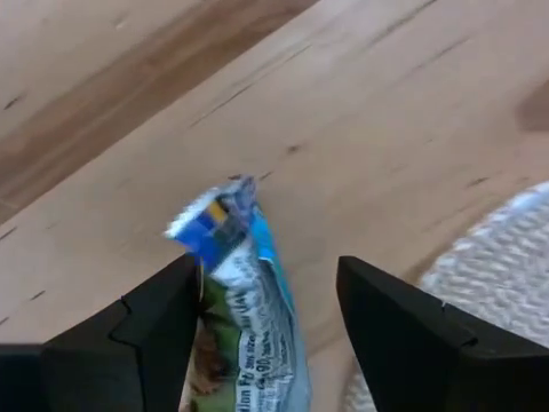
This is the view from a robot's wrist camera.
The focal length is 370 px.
Between the spot at <454, 134> and the spot at <364, 326>, the one lying at greater depth is the spot at <454, 134>.
The camera depth at the spot at <32, 290> is 10.9 centimetres.
The nearer to the camera, of the spot at <421, 339> and the spot at <510, 228>, is the spot at <421, 339>.
The Euclidean distance from the spot at <364, 326> to the spot at <421, 339> measures 2.2 centimetres.
Seen from the camera, the spot at <293, 159> lies at a depth of 11.2 centimetres.
